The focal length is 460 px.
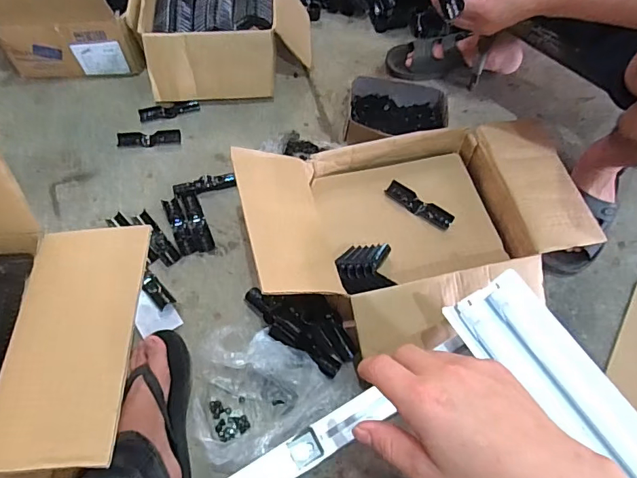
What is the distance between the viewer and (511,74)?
1.11 m

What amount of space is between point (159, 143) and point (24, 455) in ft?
2.29

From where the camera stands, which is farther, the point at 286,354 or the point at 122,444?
the point at 286,354

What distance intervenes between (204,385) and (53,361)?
11.14 inches

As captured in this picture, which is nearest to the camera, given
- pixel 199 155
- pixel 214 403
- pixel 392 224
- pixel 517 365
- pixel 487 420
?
pixel 487 420

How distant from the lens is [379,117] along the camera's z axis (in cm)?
100.9

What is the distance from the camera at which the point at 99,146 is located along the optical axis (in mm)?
972

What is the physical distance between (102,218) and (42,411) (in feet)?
1.66

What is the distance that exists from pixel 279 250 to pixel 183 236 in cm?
29.2

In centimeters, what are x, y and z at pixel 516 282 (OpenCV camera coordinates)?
(26.3, 5.8, 60.7)

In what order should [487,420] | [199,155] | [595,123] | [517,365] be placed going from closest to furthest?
[487,420], [517,365], [199,155], [595,123]

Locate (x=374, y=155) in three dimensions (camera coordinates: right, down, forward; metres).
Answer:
(0.105, -0.157, 0.860)

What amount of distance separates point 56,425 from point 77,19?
2.769ft

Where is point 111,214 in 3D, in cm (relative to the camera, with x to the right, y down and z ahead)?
(-40.4, -4.8, 89.4)

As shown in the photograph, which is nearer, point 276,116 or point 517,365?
point 517,365

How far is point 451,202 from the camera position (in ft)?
2.71

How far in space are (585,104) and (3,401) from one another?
1255 mm

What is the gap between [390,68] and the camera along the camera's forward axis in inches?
43.42

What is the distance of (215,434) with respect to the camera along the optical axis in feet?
2.26

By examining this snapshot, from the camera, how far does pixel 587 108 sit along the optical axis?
1098 mm

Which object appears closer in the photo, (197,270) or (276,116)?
(197,270)

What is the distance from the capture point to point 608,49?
758mm

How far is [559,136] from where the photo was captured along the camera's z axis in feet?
3.42
